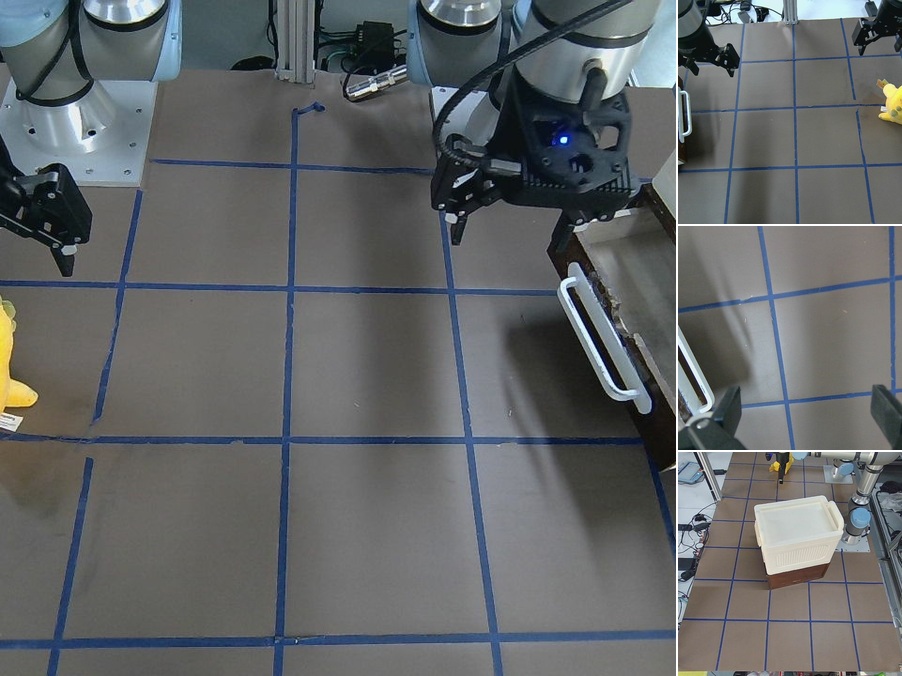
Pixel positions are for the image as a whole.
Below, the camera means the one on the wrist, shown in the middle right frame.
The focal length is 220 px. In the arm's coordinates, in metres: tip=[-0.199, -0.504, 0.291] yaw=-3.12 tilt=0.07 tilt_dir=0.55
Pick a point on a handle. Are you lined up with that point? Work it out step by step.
Handle: at (687, 353)
Spot straight below the gripper: (807, 321)
Gap right in the picture ≈ -0.167 m
Gap up in the picture ≈ -0.018 m
Picture right, in the arm's axes = (cos(yaw), sin(yaw)) = (cos(-3.12), sin(-3.12)) = (-1.000, -0.022)
Picture up, in the arm's axes = (-sin(yaw), cos(yaw)) = (0.022, -1.000)
Move = gap right × picture right + gap up × picture up = -0.167 × (-1.000, -0.022) + (-0.018) × (0.022, -1.000) = (0.167, 0.022) m
New position = tip + move = (-0.199, -0.504) + (0.167, 0.022) = (-0.032, -0.482) m
Distance to move = √(0.167² + 0.022²) = 0.168 m
Lined up (within 0.02 m)? 0.168 ≥ 0.02, so no
